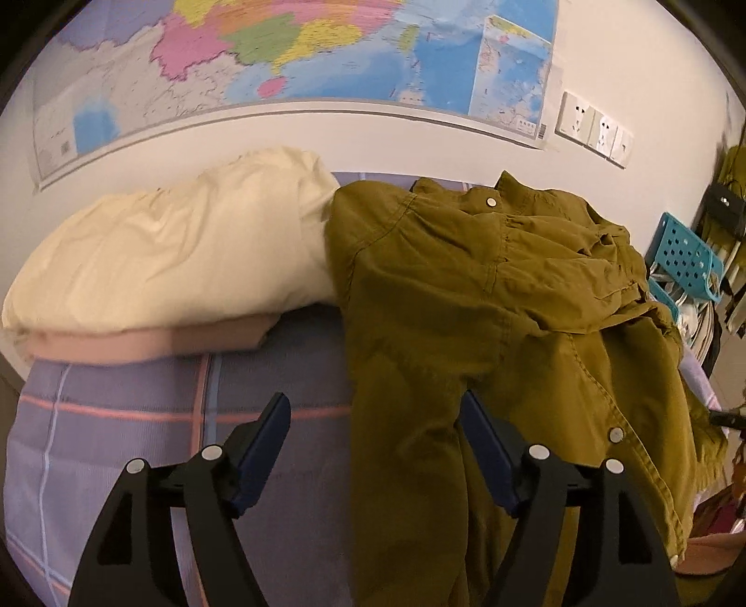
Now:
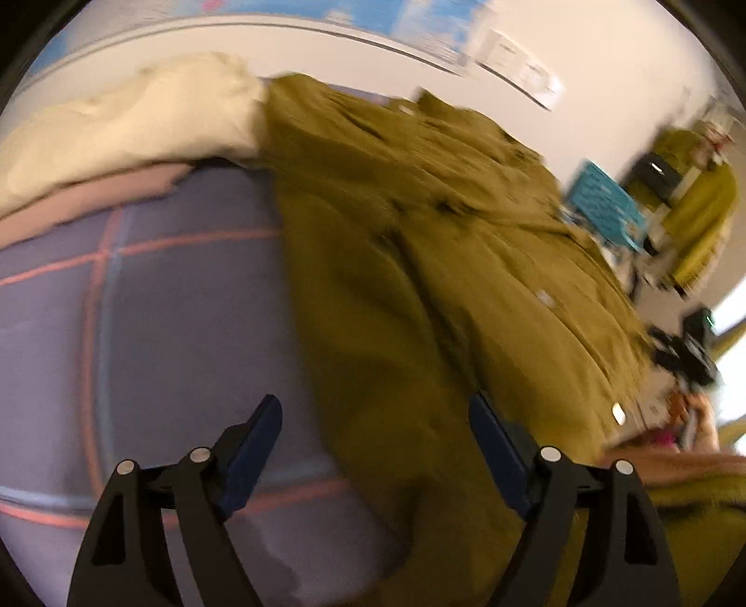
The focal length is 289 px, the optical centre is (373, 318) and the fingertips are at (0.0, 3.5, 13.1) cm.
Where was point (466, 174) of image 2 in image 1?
[551, 287]
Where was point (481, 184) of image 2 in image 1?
[566, 297]
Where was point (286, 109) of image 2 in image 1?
[352, 230]
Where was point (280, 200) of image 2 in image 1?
[349, 353]
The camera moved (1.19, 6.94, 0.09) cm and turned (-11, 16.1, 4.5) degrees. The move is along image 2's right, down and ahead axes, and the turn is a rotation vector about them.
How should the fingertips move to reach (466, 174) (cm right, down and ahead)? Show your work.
In image 1: (551, 287)
Lens distortion: too large to triangulate
Estimated depth ~ 27.0 cm
Right of the camera ~ 9.9 cm
Down from the camera ~ -15.4 cm
Offset = (right, down, depth) - fingertips = (9.9, -15.4, 27.0) - (0.0, 3.5, 13.1) = (9.9, -18.9, 13.9) cm
Is that point where the fingertips would close? no
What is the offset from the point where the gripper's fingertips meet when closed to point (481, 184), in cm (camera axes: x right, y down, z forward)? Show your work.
In image 1: (566, 297)
Lens distortion: too large to triangulate
Estimated depth ~ 27.8 cm
Right of the camera ~ 11.9 cm
Down from the camera ~ -14.8 cm
Offset = (right, down, depth) - fingertips = (11.9, -14.8, 27.8) - (0.0, 3.5, 13.1) = (11.9, -18.3, 14.7) cm
Is that point where the fingertips would close? no
